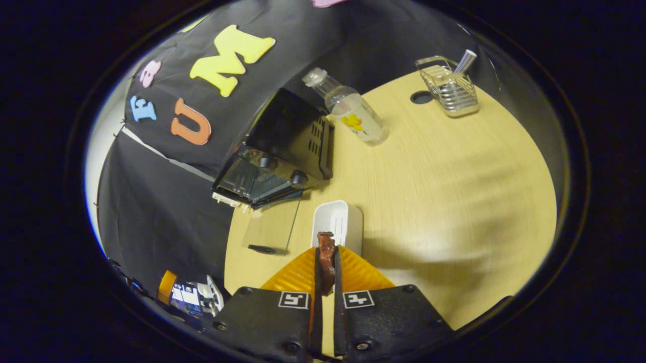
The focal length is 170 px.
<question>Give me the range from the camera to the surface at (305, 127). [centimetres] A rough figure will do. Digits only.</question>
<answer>33</answer>
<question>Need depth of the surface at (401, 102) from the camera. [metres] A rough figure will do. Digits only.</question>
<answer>0.29</answer>
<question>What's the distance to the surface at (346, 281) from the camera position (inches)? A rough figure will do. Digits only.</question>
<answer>3</answer>
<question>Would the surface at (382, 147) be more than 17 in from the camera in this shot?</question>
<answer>no</answer>
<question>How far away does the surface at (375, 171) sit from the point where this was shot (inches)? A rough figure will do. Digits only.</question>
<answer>11</answer>
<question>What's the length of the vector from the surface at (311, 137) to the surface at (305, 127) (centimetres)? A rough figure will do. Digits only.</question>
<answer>3</answer>
